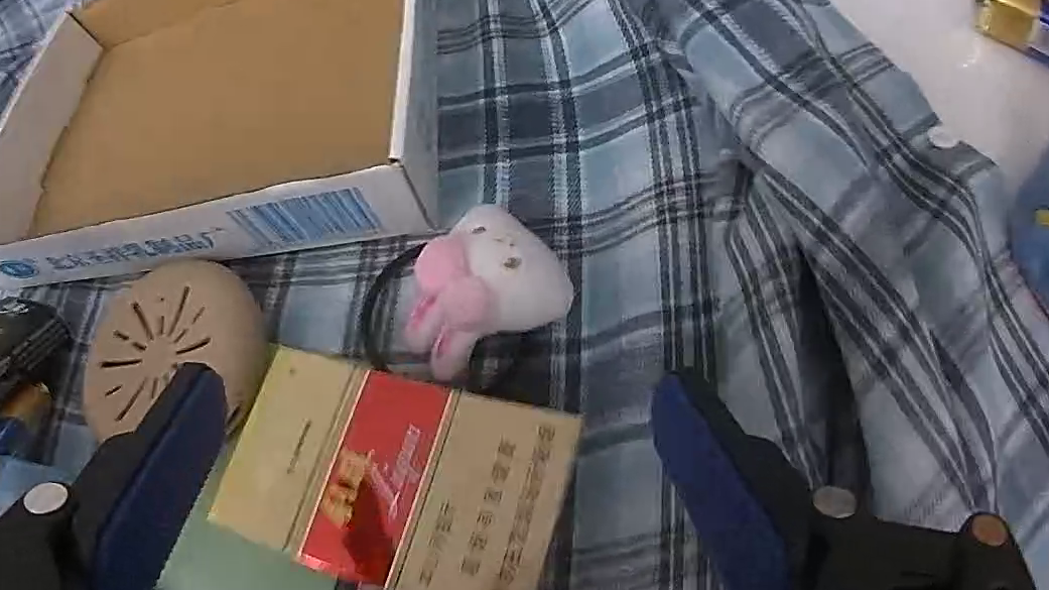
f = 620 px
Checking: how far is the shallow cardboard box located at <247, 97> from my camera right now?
0.285 m.

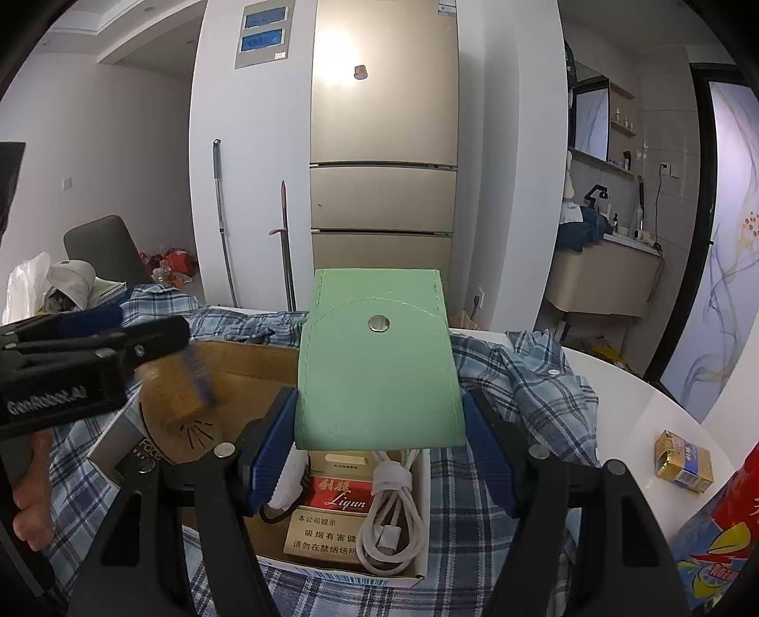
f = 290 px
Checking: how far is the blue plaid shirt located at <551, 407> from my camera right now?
0.197 m.

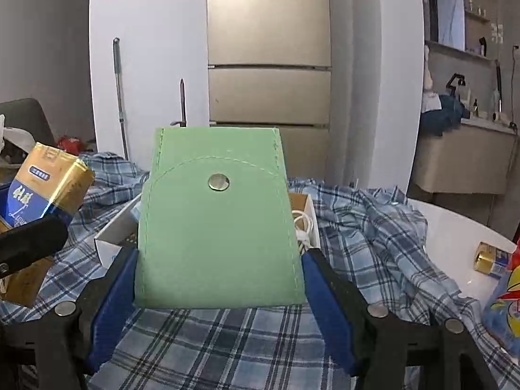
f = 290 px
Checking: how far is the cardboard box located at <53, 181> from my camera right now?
0.131 m.

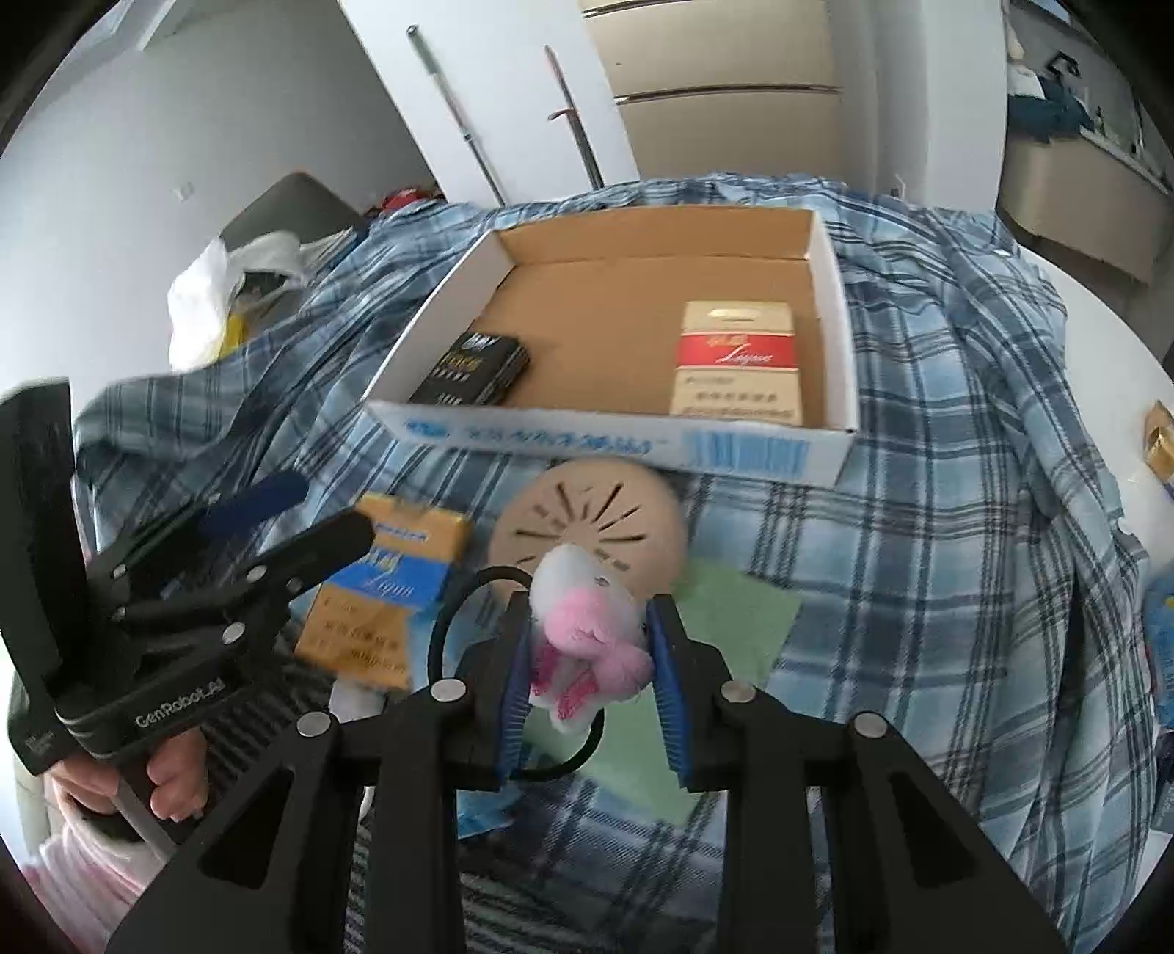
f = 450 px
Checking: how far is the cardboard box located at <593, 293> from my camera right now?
0.284 m.

